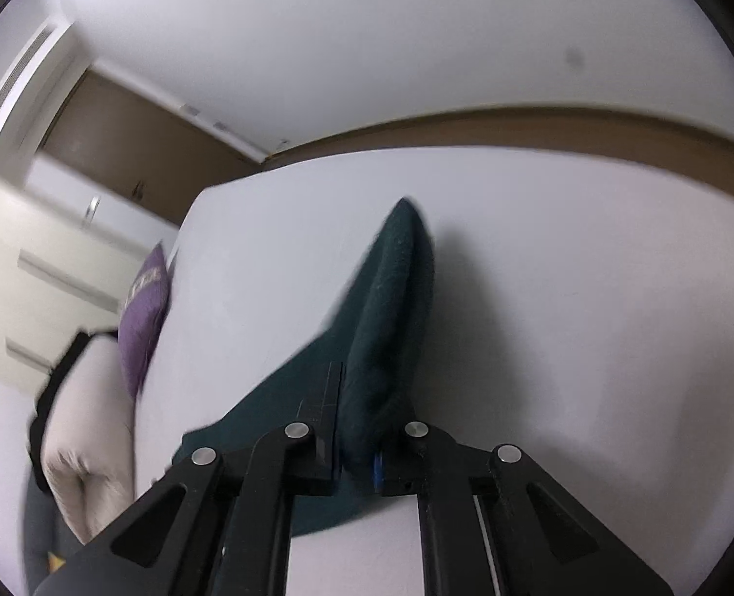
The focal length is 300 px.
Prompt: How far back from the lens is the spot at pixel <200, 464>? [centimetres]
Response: 6.1 centimetres

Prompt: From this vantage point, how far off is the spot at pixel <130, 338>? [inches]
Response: 33.0 inches

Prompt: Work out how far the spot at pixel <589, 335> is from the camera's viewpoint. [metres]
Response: 0.121 metres

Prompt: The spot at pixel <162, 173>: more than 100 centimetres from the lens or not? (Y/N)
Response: Y

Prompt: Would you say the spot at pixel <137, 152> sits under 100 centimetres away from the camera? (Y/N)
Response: N

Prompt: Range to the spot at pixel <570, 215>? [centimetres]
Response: 14.8 centimetres

